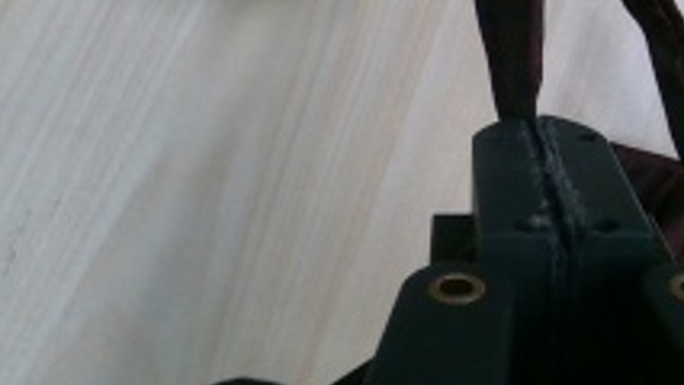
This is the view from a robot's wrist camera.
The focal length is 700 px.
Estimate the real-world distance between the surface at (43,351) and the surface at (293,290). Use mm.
about 75mm
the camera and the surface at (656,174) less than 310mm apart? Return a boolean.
true
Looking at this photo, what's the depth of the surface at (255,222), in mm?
about 234mm
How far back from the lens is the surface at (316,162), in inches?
about 9.3in
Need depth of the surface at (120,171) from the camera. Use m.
about 0.236m
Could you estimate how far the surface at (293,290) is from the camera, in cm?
about 23.3cm
